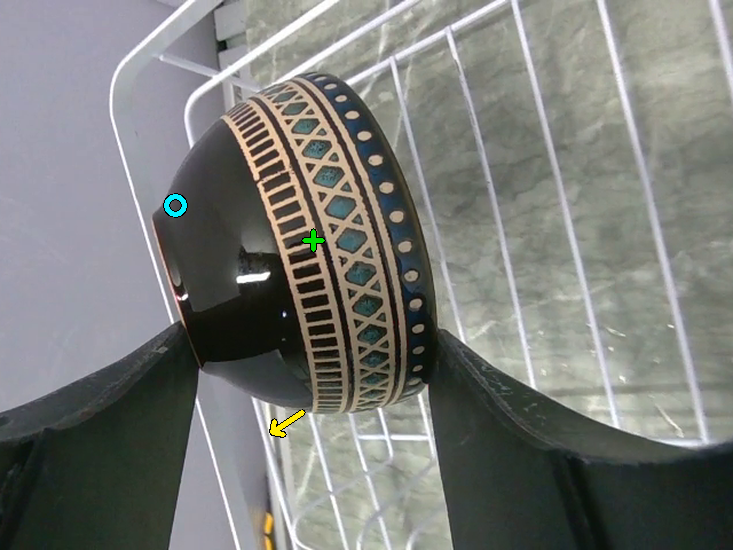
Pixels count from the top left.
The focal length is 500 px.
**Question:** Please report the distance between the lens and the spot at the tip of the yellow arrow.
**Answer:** 40.2 cm

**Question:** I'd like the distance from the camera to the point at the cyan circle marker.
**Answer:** 12.6 cm

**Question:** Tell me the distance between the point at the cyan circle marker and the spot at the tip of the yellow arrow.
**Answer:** 31.4 cm

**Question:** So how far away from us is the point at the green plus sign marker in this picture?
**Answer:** 11.2 cm

